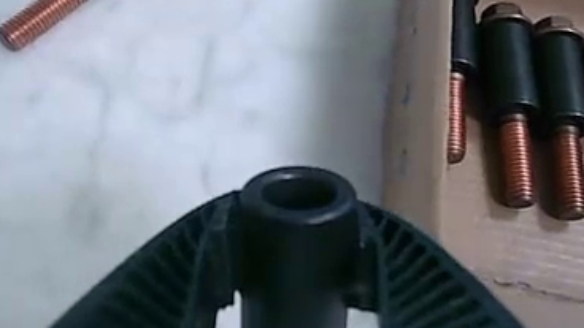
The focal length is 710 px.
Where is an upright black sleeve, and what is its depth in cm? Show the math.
Pixel: (295, 308)
Edges: (240, 281), (356, 283)
Size in pixels = √((356 − 240)² + (283 − 281)²) = 116 px
Physical size ≈ 2.0 cm
Distance = focal length × physical size ÷ size in pixels = 710 × 2.0 ÷ 116 = 12.2 cm
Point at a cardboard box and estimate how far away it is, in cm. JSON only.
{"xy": [419, 92], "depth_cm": 20.6}
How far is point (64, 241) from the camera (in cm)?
20.2
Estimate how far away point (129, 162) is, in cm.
21.9
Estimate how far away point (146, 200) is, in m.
0.213
